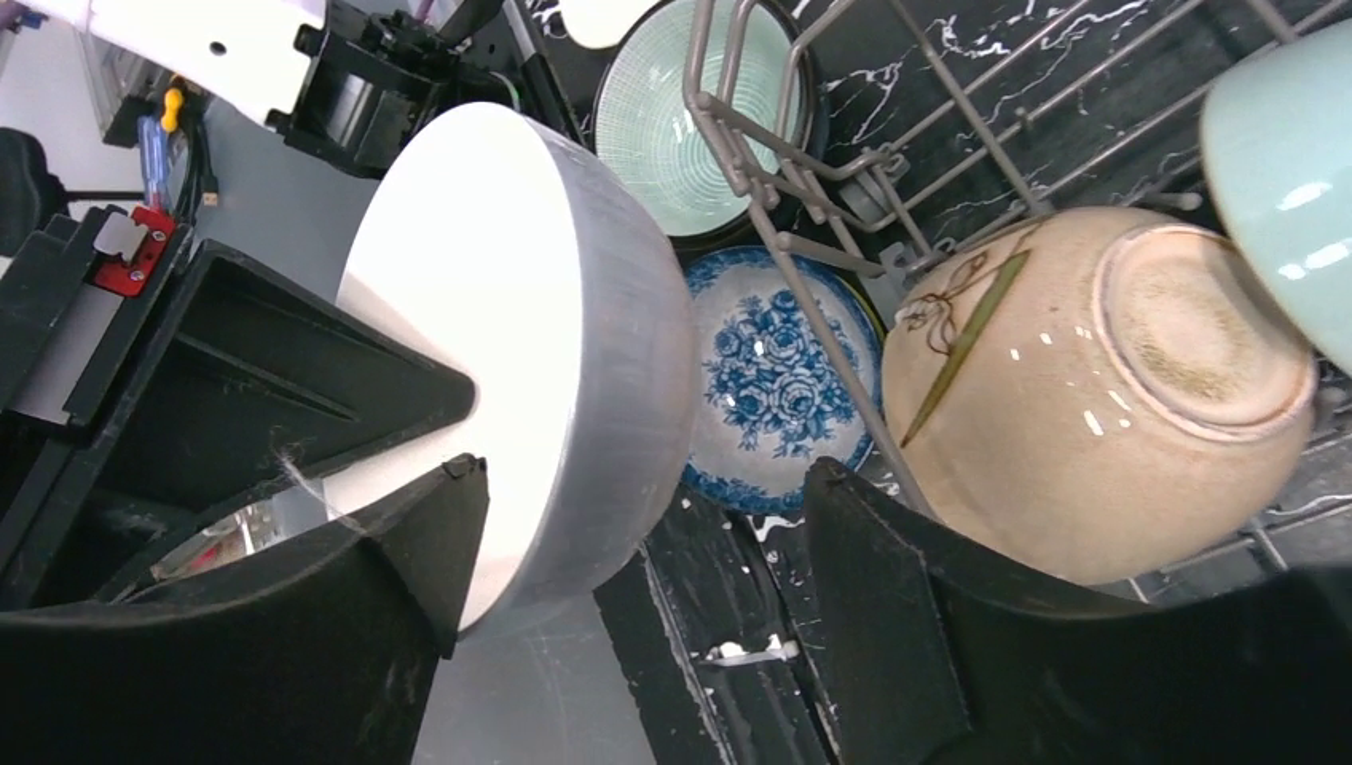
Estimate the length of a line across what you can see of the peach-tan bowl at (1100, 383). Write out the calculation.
Actual size ≈ 10.0 cm
Edge pixels: (1017, 224), (1186, 555)
Apparent size = √((1186 - 1017)² + (555 - 224)²) = 372 px
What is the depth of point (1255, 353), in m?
0.172
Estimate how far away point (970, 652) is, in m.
0.069
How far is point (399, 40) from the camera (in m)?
0.365
